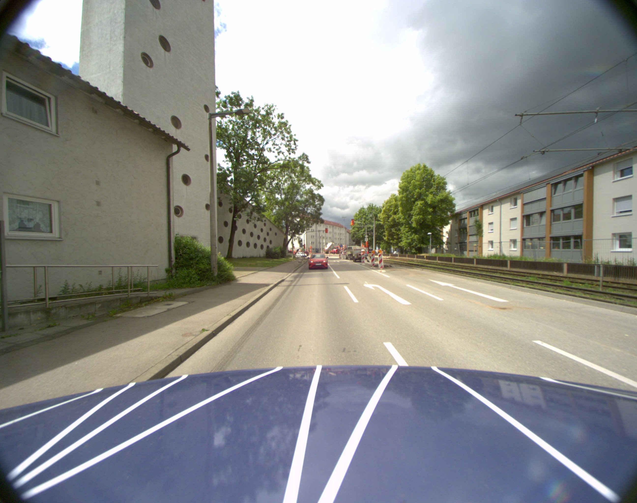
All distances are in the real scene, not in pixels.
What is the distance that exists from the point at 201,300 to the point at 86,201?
171 inches

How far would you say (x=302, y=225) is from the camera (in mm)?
43521

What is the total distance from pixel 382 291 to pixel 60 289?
1006cm

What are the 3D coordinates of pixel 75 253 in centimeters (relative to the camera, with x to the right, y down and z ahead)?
(-687, -1, 630)

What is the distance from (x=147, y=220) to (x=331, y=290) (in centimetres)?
768

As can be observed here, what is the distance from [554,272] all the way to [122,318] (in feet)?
66.0

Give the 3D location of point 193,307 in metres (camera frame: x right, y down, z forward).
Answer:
(-3.65, 1.55, 6.48)

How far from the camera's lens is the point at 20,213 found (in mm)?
5349

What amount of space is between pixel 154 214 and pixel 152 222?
33 cm

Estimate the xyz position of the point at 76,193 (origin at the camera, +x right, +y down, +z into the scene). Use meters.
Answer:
(-6.87, -1.69, 6.31)

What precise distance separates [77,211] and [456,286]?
13532mm

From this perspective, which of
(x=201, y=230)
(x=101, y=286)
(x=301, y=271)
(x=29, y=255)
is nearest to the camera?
(x=29, y=255)

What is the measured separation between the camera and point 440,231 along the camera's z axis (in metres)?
43.8

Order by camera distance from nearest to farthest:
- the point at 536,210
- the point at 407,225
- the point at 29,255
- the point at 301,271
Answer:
the point at 29,255
the point at 301,271
the point at 536,210
the point at 407,225

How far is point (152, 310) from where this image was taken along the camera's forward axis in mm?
6081

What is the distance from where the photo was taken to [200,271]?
966cm

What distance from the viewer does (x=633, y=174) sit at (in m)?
15.4

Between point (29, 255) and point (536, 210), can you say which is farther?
point (536, 210)

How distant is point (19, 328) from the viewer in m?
4.17

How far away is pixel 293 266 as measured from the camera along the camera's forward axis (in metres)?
23.8

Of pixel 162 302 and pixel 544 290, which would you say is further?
pixel 544 290

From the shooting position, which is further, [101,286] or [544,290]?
[544,290]

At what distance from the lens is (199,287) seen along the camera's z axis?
30.2 ft
